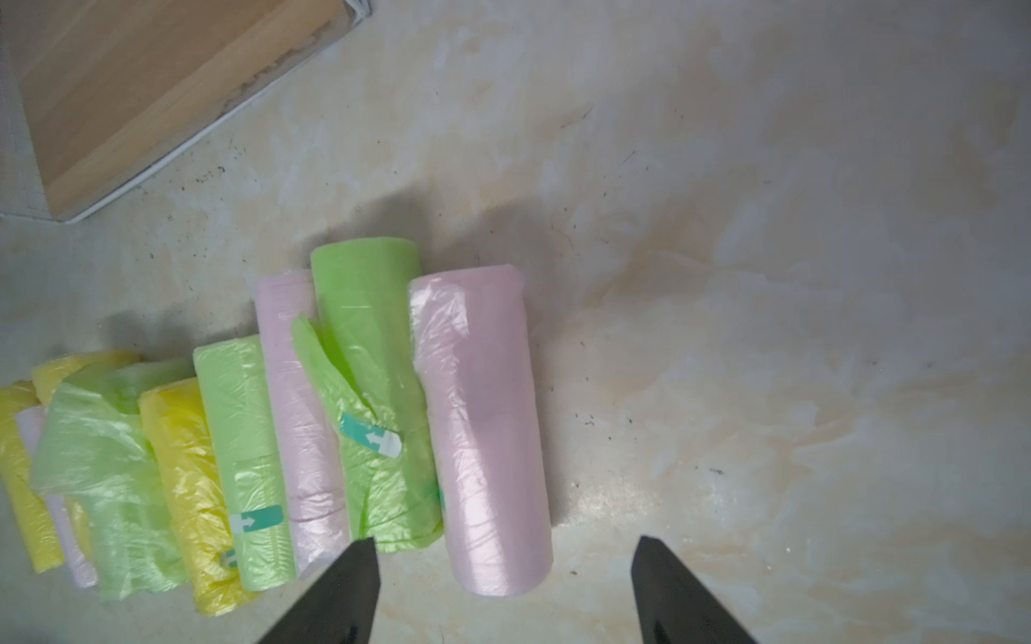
If the fingers spread to 10 cm, is the pink roll at column 474, row 372 narrow enough for them? Reply YES or NO. -> YES.
If we moved the green roll at column 352, row 350 instead of the camera, which way sideways would it need to go to be horizontally centred in the photo? -> Right.
What camera-frame translation would place the pink roll at column 474, row 372 exactly where the green roll at column 352, row 350 is (left/right, up/down, forward/back)? Give it in centimeters. Round it. -> 5 cm to the left, 1 cm up, 1 cm forward.
